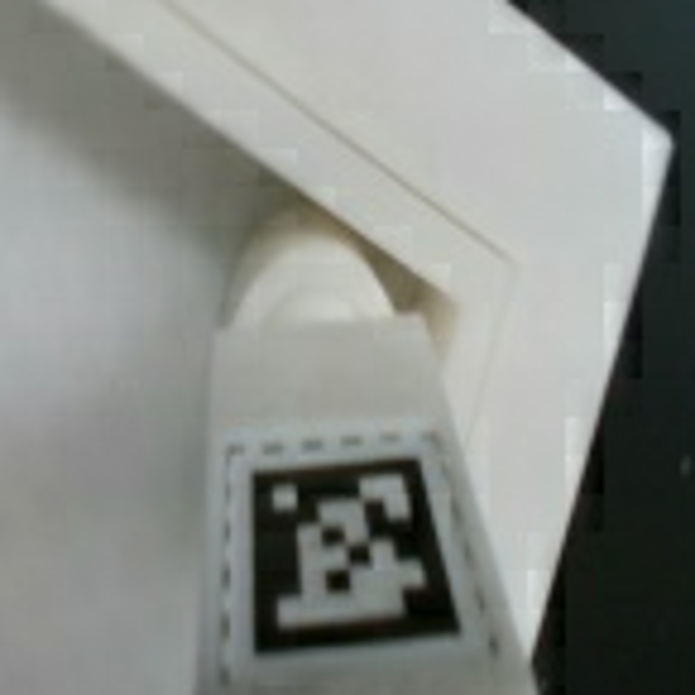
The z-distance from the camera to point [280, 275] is 12.5 centimetres.
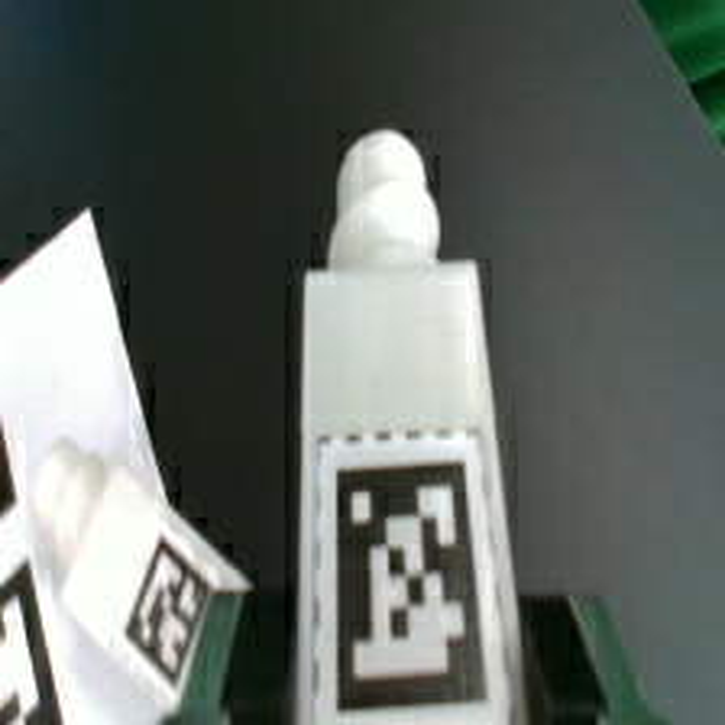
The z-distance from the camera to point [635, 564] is 19.0 centimetres.
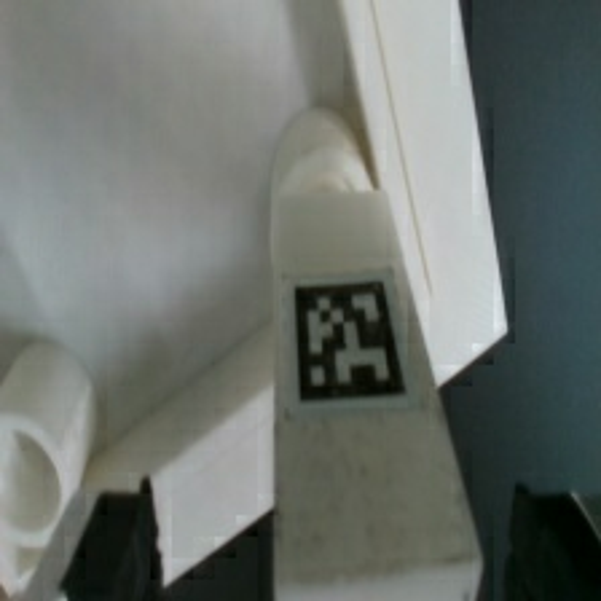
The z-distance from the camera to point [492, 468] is 19.6 centimetres.
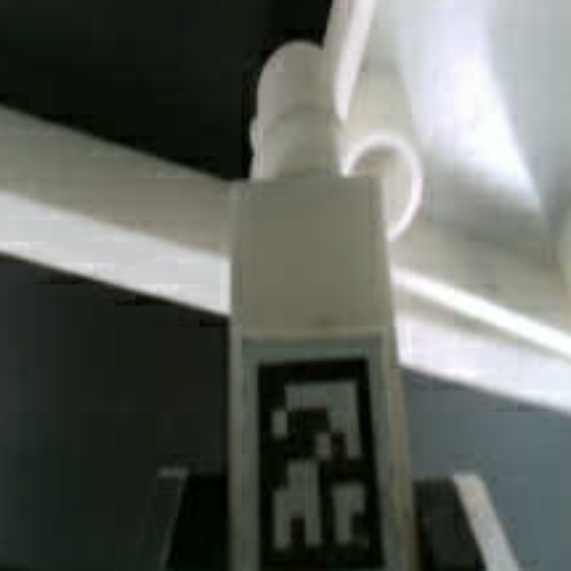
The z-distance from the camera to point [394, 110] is 15.9 centimetres.
